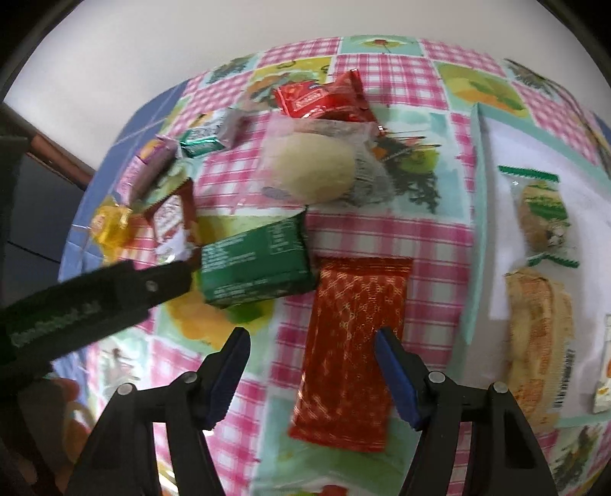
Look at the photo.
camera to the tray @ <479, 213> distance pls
about 12.1 cm
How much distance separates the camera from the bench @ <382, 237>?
about 14.9 cm
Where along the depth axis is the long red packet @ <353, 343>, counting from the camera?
about 12.3 cm
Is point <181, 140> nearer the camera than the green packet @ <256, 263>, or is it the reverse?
the green packet @ <256, 263>
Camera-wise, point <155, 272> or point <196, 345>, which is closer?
point <155, 272>
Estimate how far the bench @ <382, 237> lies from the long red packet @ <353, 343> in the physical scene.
about 7.1 cm
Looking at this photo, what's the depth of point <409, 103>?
about 16.9 cm
